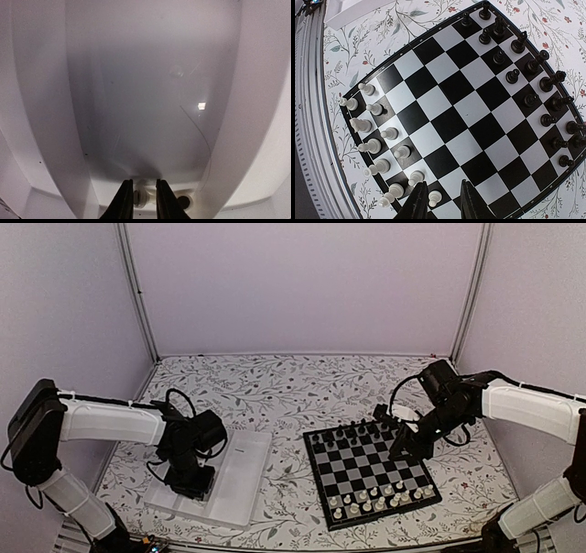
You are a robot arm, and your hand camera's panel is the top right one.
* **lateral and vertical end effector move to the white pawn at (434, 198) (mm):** left: 9, then down: 74
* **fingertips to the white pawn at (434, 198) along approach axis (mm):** 37
